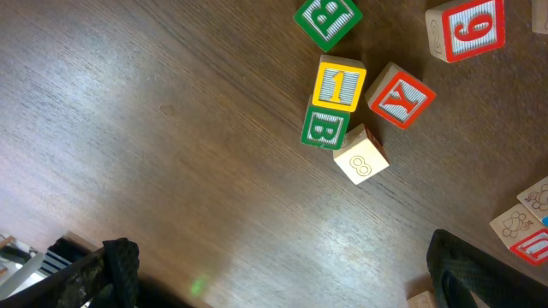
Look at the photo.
The yellow cube near <341, 72> width? Tell me briefly.
3.0 centimeters, roughly.
How far does the camera sit from the yellow cube near <341, 72>? Tell me briefly.
Its depth is about 18.0 centimeters.
To grasp the green cube near <326, 121>, what opening width is needed? Tell me briefly.
Best guess: 3.0 centimeters.
